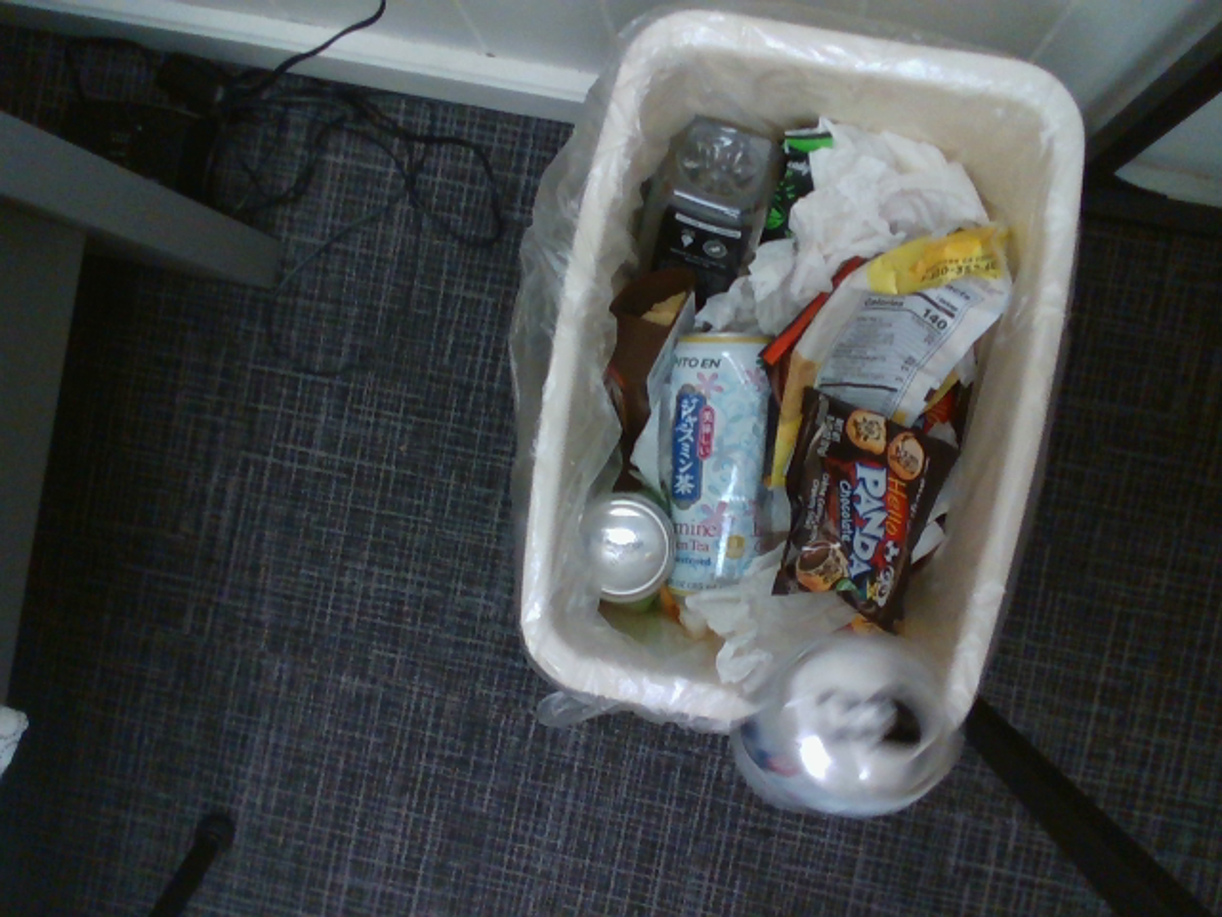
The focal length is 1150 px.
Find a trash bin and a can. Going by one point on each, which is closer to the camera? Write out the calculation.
Trash bin: pixel (999, 115), depth: about 53.8 cm
Can: pixel (718, 381), depth: about 61.2 cm
Comparison: 53.8 < 61.2
Closer to the camera: trash bin
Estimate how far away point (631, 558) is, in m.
0.595
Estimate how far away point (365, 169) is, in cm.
97.3
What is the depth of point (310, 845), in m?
0.976
